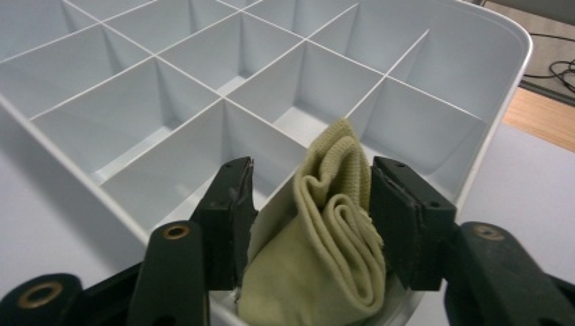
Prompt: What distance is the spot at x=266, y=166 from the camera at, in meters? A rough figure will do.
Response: 0.18 m

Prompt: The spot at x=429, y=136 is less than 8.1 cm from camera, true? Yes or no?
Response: No

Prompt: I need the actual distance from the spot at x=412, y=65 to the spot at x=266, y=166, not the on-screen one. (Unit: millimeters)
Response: 152 mm

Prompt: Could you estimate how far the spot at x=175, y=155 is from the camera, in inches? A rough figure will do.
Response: 6 in

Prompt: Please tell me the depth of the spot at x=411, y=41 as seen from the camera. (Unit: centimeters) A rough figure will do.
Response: 23 cm

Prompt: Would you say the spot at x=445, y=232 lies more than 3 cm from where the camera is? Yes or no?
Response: Yes

